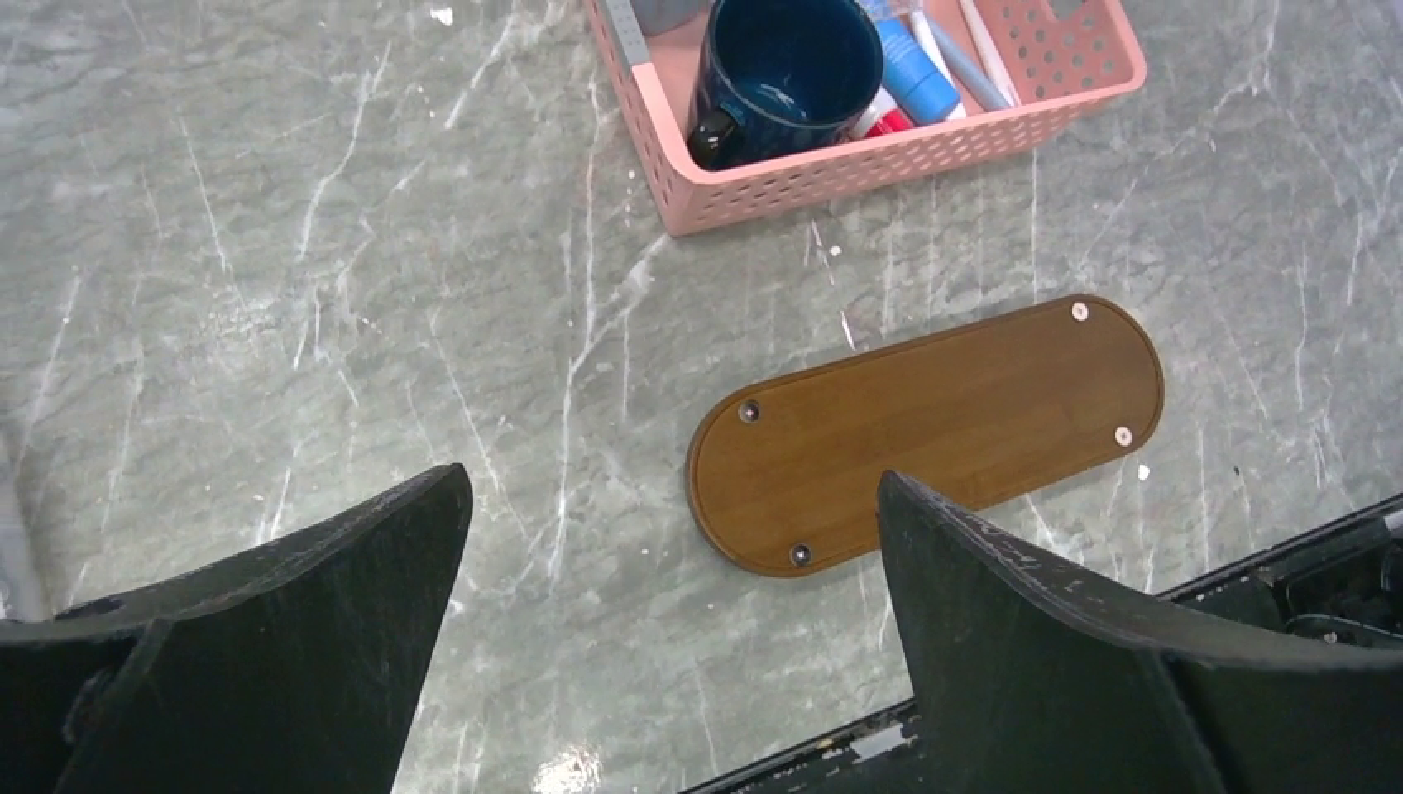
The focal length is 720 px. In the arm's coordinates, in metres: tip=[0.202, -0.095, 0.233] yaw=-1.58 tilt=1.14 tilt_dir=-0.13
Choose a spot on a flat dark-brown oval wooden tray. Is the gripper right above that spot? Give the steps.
Flat dark-brown oval wooden tray: pixel (925, 434)
Where the gripper would land: (573, 534)
Error right in the picture ≈ 0.184 m
Error up in the picture ≈ 0.057 m
Picture right, in the arm's axes = (cos(yaw), sin(yaw)) = (cos(-1.58), sin(-1.58)) = (-0.009, -1.000)
Picture up, in the arm's axes = (-sin(yaw), cos(yaw)) = (1.000, -0.009)
Move = error right × picture right + error up × picture up = 0.184 × (-0.009, -1.000) + 0.057 × (1.000, -0.009) = (0.055, -0.185) m
Goal = tip + move = (0.202, -0.095) + (0.055, -0.185) = (0.257, -0.280) m
Distance to move = √(0.055² + (-0.185)²) = 0.193 m
Lined up (within 0.02 m)? 0.193 ≥ 0.02, so no
